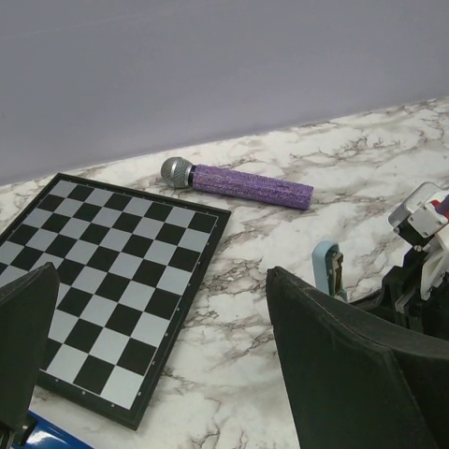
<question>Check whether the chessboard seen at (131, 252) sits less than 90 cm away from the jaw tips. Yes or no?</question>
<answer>yes</answer>
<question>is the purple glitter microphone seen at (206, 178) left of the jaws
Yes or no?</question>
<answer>no</answer>
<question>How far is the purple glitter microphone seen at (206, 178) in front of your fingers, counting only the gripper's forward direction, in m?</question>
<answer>0.352</answer>
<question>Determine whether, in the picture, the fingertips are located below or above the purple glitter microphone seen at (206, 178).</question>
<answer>below</answer>
